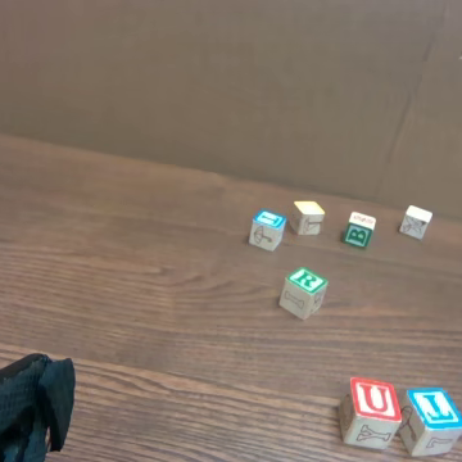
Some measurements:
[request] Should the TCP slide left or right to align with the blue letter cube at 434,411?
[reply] Right.
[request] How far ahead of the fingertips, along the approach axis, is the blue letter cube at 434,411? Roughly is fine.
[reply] 12 cm.
